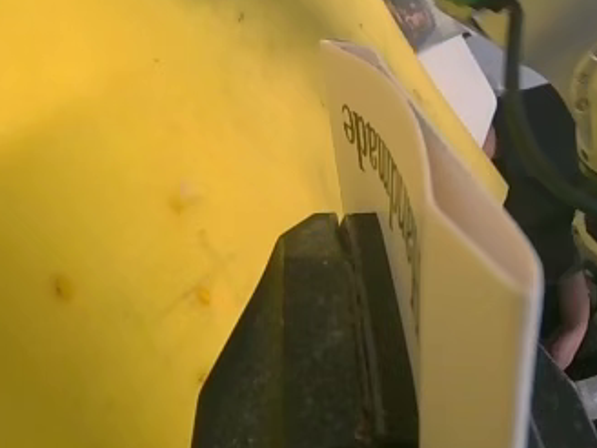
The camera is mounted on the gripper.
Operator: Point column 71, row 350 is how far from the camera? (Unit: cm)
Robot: 14 cm, roughly.
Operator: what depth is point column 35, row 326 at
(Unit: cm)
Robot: Roughly 14 cm.
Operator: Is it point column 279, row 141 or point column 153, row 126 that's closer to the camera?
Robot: Point column 153, row 126, I think.
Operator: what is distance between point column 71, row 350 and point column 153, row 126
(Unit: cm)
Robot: Just about 7 cm.
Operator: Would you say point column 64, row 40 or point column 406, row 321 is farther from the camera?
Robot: Point column 64, row 40, it's more distant.
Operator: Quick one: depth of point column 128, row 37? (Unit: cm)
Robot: Close to 20 cm.
